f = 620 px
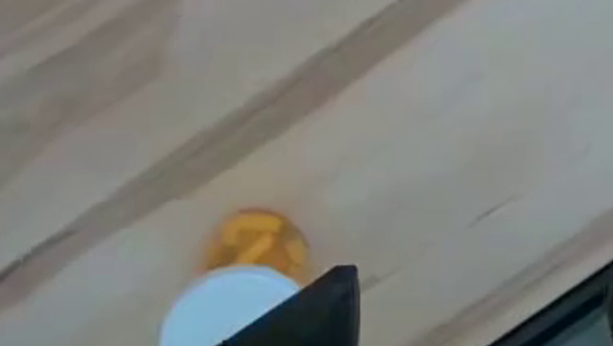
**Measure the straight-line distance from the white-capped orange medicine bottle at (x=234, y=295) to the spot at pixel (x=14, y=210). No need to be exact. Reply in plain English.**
Just about 10 centimetres.

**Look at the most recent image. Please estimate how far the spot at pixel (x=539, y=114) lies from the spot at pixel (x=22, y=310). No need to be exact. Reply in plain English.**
Just about 21 centimetres.

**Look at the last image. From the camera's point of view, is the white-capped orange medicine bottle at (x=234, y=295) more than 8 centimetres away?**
Yes

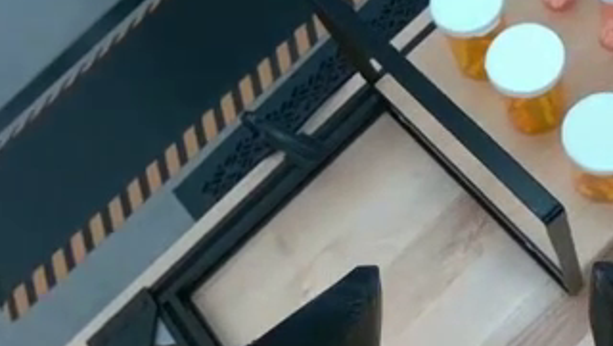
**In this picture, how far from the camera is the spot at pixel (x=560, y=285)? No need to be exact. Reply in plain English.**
Maybe 39 centimetres.

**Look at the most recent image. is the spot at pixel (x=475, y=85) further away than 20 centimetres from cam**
Yes

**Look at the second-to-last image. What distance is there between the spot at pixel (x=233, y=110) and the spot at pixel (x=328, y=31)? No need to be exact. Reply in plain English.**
It's about 4 centimetres.

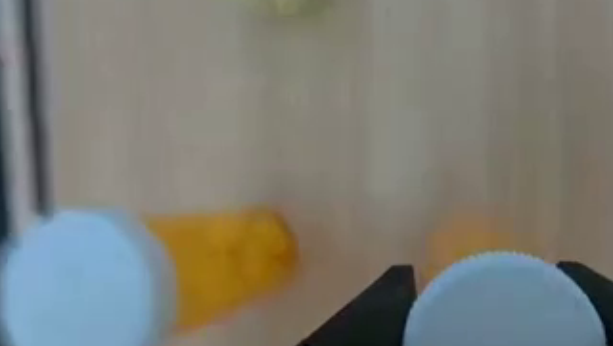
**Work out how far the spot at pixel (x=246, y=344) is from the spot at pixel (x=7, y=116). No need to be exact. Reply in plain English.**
Roughly 9 centimetres.

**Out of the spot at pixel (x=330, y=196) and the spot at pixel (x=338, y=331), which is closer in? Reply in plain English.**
Should be the spot at pixel (x=338, y=331).

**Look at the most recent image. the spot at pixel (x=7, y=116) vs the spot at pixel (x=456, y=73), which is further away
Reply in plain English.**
It's the spot at pixel (x=7, y=116).

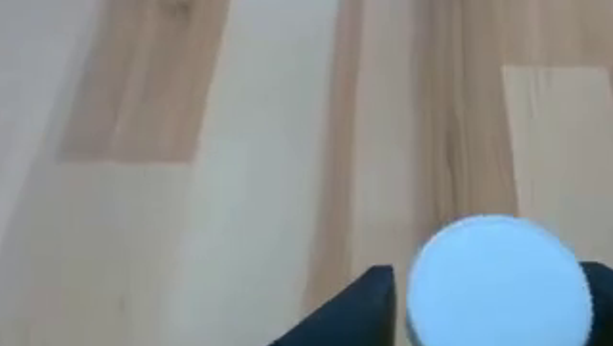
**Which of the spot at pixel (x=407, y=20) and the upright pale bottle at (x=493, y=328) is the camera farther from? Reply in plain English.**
The spot at pixel (x=407, y=20), by depth.

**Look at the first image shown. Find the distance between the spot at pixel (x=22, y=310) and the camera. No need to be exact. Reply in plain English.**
Around 25 centimetres.

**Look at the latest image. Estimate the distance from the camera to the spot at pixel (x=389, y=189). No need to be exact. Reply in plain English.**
Estimated at 17 centimetres.

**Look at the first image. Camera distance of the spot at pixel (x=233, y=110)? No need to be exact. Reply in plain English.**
It's 23 centimetres away.

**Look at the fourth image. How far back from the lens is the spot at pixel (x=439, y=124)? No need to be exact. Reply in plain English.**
The spot at pixel (x=439, y=124) sits about 18 centimetres away.

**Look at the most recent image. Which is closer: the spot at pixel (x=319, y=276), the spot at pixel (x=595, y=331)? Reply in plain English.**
The spot at pixel (x=595, y=331) sits closer.

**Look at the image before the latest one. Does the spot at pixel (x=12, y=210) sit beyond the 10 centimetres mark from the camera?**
Yes

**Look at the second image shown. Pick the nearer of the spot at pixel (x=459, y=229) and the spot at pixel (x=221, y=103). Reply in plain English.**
Looks like the spot at pixel (x=459, y=229).

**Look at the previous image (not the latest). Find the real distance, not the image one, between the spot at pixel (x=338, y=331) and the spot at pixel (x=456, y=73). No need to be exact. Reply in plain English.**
roughly 8 centimetres

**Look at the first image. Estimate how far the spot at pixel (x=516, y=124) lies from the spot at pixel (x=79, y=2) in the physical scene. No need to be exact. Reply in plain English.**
About 16 centimetres apart.

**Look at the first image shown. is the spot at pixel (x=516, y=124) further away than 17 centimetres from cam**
Yes

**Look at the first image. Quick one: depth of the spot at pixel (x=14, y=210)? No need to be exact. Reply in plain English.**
Maybe 24 centimetres.

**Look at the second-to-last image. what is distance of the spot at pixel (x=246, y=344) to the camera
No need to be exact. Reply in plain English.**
16 centimetres.

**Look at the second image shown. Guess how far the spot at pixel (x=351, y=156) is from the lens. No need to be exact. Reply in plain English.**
Depth: 49 centimetres.

